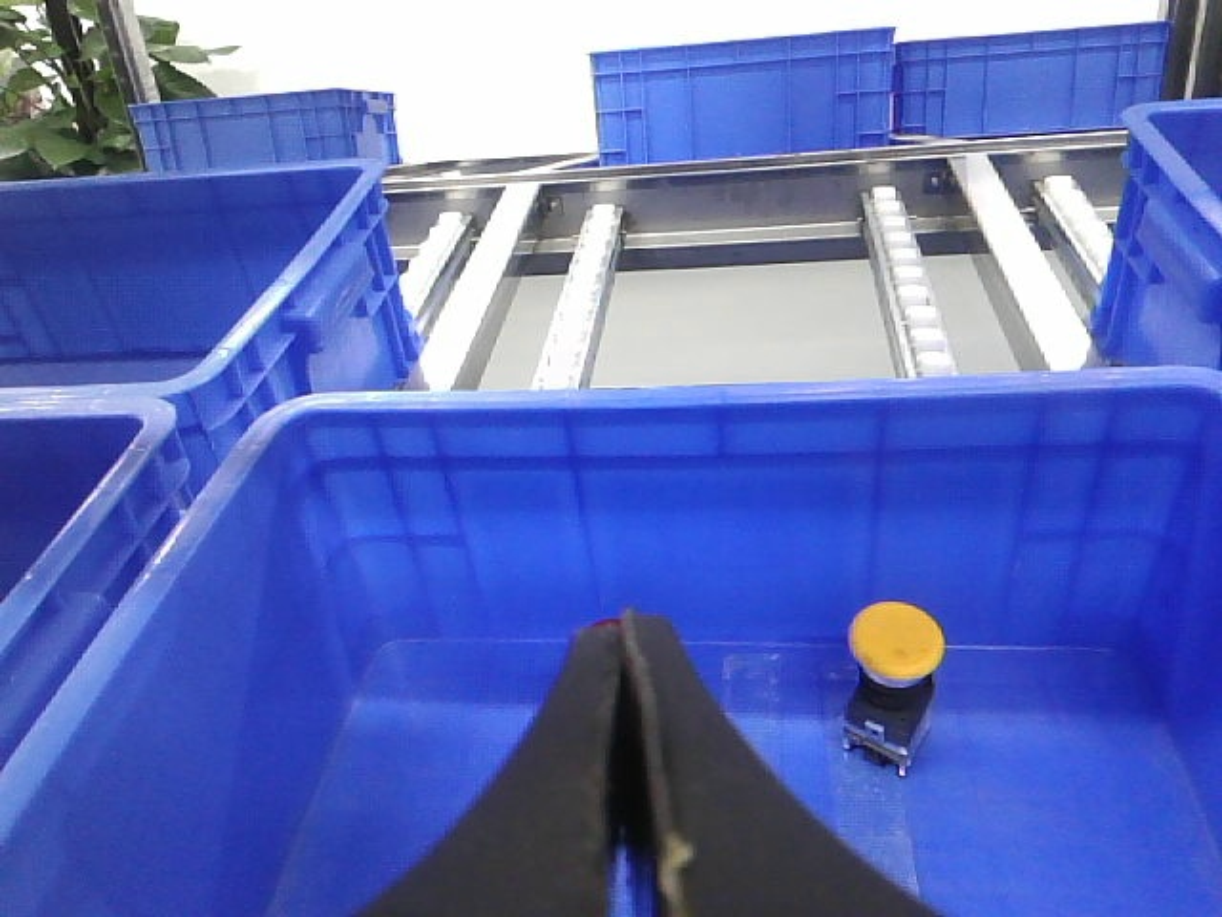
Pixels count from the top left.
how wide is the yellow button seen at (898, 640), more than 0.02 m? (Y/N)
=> Y
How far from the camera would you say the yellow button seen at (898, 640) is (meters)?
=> 0.399
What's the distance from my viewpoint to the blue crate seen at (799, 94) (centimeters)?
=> 135.6
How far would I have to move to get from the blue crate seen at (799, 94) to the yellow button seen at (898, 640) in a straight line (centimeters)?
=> 112.8
